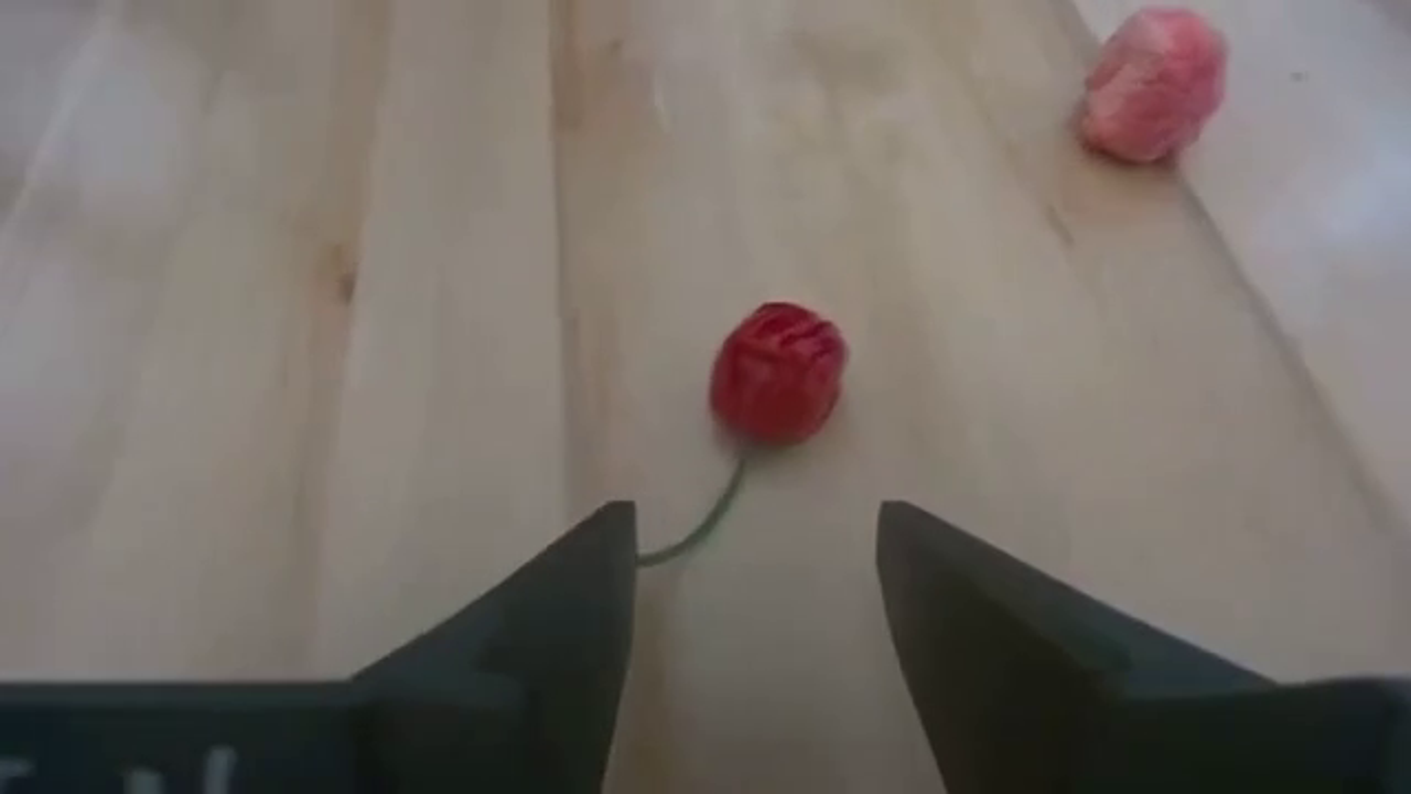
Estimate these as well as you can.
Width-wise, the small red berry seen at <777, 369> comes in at 2.3cm.
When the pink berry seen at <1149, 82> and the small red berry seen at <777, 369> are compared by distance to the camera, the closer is the small red berry.
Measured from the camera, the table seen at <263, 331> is 15.4cm away.
